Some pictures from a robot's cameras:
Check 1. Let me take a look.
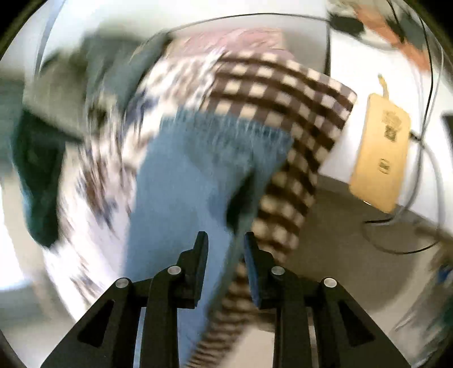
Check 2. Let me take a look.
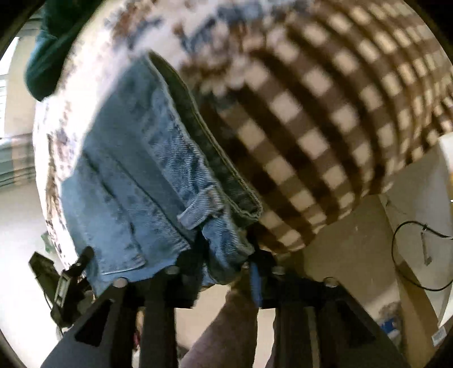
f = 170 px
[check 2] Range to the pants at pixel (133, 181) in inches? 5.1
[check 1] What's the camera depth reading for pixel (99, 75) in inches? 10.7
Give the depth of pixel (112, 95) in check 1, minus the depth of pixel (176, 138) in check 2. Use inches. 6.2
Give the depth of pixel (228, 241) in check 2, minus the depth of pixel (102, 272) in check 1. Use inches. -9.8
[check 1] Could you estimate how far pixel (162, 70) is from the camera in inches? 9.6
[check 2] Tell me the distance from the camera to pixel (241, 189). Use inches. 4.1
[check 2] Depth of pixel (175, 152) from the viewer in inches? 4.0
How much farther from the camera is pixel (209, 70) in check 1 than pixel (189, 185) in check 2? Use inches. 3.7
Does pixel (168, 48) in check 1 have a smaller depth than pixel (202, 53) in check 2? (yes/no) No.
